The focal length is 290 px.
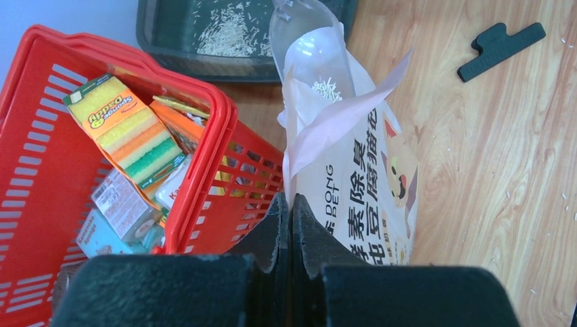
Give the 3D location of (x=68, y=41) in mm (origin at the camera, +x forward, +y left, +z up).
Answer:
(316, 246, 136)

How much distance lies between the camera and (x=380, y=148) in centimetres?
26.5

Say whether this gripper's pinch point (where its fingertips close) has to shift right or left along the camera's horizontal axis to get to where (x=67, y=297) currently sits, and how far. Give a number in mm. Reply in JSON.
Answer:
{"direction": "left", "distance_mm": 23}

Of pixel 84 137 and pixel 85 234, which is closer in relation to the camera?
pixel 84 137

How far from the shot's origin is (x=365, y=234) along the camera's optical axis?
0.717 feet

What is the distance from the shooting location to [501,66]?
0.371 meters

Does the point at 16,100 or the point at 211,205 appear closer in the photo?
the point at 211,205

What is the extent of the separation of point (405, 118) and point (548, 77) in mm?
168

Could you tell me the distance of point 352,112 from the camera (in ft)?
0.628

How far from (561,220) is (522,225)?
0.123 feet

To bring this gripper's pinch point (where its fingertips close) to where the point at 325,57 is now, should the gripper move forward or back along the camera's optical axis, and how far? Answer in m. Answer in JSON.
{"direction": "forward", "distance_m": 0.067}

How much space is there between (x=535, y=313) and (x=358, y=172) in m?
0.297

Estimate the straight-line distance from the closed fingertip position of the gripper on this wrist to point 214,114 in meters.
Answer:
0.115

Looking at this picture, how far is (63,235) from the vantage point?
45.4cm

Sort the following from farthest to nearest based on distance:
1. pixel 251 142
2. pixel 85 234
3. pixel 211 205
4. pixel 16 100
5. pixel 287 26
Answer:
pixel 85 234
pixel 16 100
pixel 251 142
pixel 211 205
pixel 287 26

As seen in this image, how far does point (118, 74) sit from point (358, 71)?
0.995 feet

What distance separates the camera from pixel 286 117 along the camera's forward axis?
17.4 cm

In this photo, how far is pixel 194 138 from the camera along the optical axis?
1.111 feet

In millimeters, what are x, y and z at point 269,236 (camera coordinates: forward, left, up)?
(91, 8, -22)

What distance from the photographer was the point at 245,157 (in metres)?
0.310

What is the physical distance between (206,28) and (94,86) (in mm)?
246

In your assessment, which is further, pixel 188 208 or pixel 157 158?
pixel 157 158

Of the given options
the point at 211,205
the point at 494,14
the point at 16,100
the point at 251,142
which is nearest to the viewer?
the point at 211,205

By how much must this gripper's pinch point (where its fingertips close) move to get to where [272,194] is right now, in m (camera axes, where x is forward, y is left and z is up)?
(0.276, 0.029, -0.023)

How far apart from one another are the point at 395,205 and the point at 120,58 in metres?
0.304

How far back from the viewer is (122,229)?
0.426 m

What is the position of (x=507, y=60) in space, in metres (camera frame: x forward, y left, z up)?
(0.369, -0.271, 0.134)
